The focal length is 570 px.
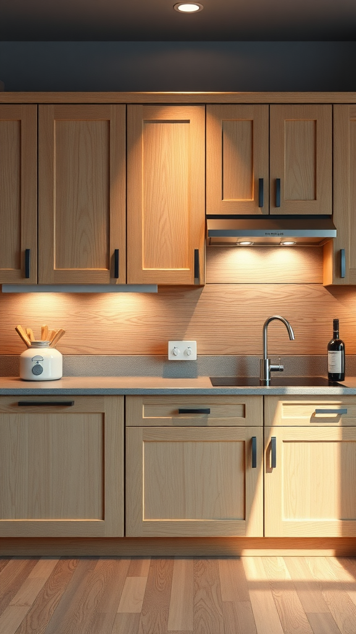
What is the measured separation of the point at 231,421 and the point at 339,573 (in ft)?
2.74

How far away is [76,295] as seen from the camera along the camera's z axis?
3.28 metres

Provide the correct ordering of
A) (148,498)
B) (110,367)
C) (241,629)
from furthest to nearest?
(110,367) → (148,498) → (241,629)

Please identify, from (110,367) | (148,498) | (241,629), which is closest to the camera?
(241,629)

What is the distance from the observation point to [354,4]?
291cm

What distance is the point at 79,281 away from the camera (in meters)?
2.99

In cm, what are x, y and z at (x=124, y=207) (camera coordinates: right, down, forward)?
(-28, -57, 298)

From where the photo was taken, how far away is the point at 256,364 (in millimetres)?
3273

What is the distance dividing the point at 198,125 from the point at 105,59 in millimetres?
805

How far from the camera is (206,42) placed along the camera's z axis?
10.9 ft

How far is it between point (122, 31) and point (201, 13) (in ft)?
1.55

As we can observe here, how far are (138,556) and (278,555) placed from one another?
0.69m

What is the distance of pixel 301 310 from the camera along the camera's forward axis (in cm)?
328

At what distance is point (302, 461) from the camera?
8.95 ft

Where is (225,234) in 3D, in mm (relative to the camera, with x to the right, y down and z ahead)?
(238, -408, 2846)

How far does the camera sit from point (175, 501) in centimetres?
273

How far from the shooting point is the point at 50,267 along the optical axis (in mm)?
2988

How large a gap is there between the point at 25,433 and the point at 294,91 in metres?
2.29

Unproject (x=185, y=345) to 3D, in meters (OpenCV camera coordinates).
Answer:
(0.04, 0.16, 3.23)

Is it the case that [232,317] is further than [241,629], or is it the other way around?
[232,317]

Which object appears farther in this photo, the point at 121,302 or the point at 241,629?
the point at 121,302

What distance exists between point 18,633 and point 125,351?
5.11ft

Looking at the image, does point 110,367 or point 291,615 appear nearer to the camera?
point 291,615
